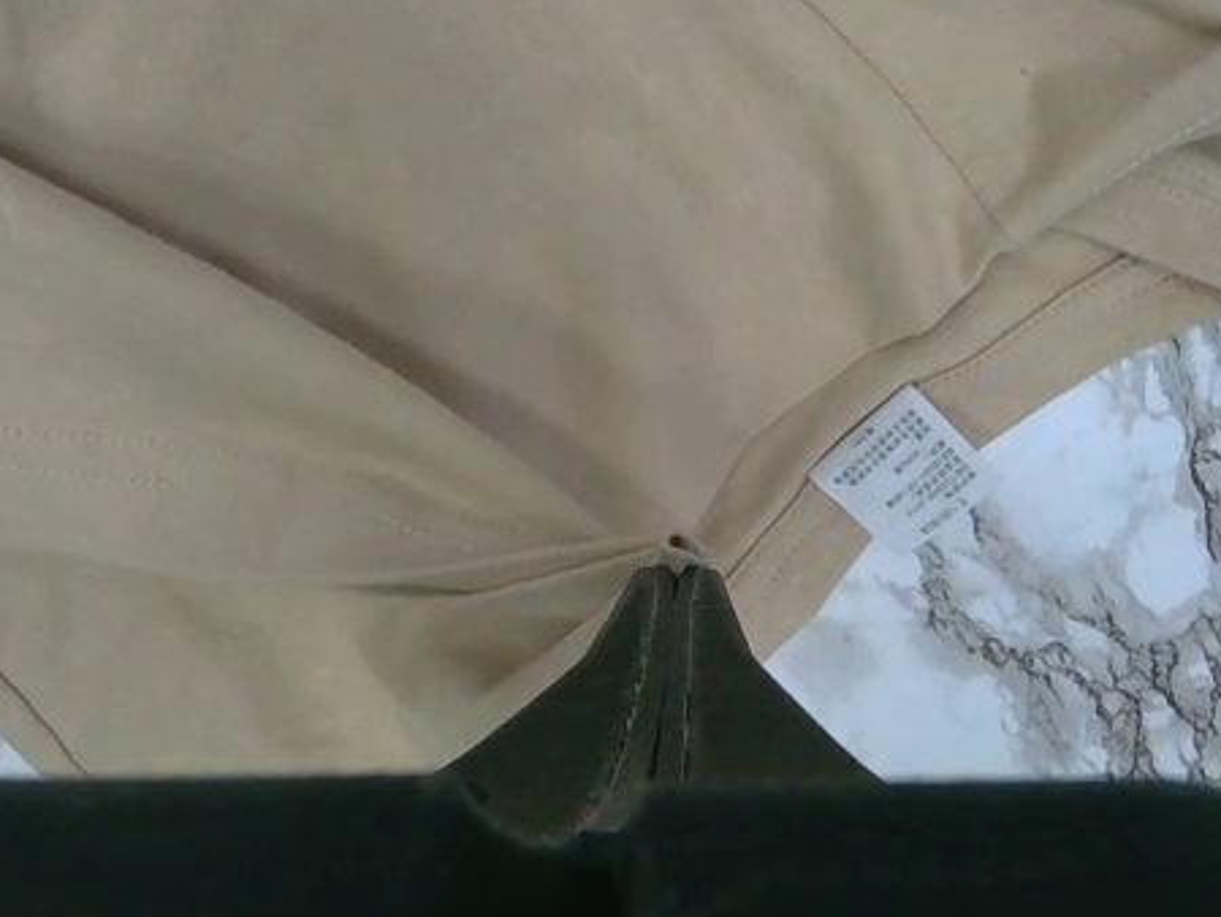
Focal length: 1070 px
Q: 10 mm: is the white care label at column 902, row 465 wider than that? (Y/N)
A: Y.
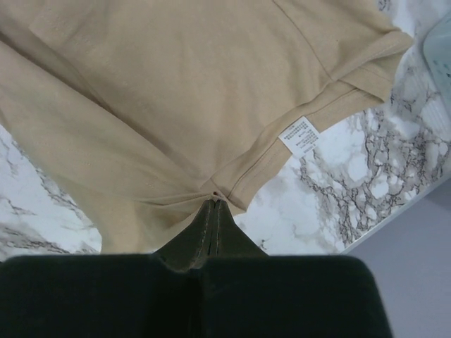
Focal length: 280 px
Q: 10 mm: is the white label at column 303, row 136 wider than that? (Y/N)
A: Y.
